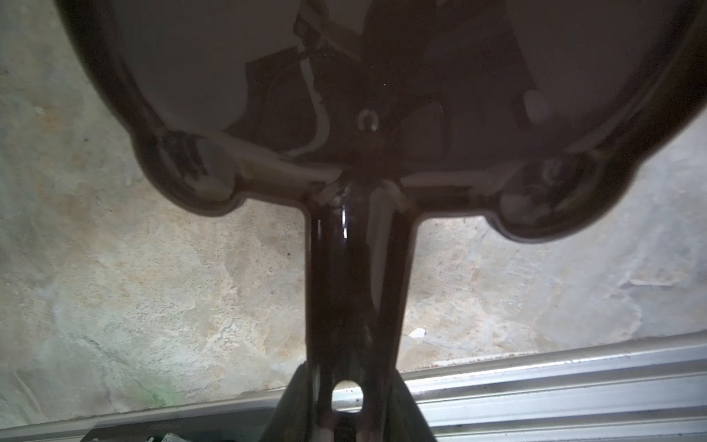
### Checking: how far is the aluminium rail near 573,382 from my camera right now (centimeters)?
12.8 centimeters

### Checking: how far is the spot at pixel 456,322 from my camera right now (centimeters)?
12.6 centimeters

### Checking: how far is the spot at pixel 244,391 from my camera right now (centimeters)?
17.1 centimeters

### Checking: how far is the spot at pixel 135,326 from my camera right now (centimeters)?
16.3 centimeters

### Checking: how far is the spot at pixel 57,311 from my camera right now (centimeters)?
16.9 centimeters

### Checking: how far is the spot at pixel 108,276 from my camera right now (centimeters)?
15.0 centimeters

